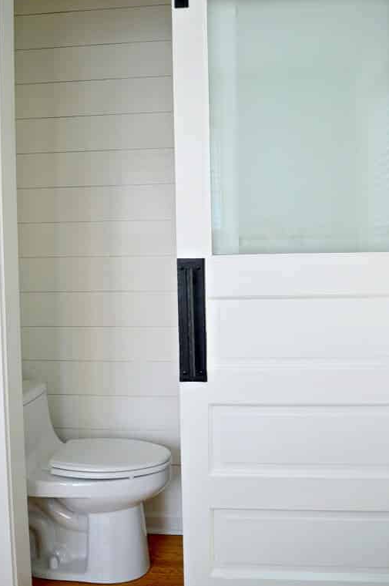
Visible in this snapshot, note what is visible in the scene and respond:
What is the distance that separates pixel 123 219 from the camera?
285 cm

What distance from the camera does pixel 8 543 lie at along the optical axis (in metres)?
2.15

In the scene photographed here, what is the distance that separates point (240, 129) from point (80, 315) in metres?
1.34

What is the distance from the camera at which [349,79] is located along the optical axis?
1887mm

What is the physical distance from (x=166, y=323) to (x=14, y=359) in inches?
32.8

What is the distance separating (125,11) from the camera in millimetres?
2784

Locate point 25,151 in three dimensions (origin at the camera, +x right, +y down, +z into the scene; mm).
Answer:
(-787, -659, 2896)

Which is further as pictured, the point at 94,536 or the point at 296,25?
the point at 94,536

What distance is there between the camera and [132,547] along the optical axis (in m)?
2.53

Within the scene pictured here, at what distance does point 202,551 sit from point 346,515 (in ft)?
1.50

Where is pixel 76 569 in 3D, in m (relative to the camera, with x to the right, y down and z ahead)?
(-0.47, 1.10, 2.54)

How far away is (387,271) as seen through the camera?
6.18ft

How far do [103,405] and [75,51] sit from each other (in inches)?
64.2

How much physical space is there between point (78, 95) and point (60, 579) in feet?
6.76

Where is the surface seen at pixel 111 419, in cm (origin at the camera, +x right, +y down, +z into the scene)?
(-38, 58, 292)

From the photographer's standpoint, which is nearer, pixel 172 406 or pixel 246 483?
pixel 246 483

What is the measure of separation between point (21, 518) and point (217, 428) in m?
0.82

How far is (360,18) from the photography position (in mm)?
1874

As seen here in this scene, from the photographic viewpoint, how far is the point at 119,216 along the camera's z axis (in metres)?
2.85

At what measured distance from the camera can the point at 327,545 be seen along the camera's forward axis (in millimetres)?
1957
